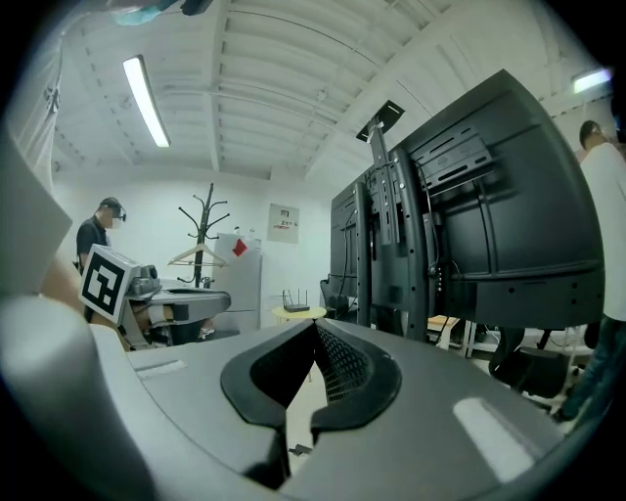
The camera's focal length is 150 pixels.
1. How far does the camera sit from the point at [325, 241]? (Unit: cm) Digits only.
244
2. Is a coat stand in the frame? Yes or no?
Yes
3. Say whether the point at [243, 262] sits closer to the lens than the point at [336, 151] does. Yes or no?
Yes
